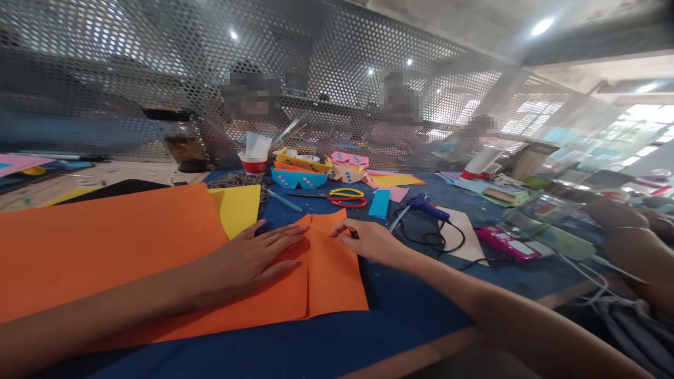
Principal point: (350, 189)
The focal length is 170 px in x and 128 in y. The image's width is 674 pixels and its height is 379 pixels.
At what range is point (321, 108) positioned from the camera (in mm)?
2055

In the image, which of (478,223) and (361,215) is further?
(478,223)

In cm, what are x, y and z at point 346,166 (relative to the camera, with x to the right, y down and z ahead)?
(-1.2, -9.8, 52.1)

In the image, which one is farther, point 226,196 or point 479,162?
point 479,162

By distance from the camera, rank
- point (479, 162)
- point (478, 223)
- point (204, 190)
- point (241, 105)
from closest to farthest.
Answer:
point (204, 190) → point (478, 223) → point (479, 162) → point (241, 105)

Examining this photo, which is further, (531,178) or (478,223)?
(531,178)

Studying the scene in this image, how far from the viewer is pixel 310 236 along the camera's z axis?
0.299m

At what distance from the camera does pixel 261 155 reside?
1.437 feet

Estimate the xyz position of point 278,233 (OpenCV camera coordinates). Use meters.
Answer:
(-0.118, 0.094, 0.273)

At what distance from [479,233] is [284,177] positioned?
0.507m

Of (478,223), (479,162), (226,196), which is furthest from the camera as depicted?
(479,162)

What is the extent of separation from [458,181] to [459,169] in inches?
9.08

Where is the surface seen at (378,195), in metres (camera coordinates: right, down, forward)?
(0.082, 0.021, 0.481)

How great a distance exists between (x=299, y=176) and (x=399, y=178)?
1.255 ft

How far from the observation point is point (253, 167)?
45.2 centimetres

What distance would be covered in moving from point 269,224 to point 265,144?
28.1 cm

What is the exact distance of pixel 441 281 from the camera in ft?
0.676

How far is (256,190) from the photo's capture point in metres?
0.377

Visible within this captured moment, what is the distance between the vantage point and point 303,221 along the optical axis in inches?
13.17

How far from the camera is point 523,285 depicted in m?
0.284

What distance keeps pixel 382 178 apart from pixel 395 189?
9.9cm

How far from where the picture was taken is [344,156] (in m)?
0.545

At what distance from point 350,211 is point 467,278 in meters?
0.252
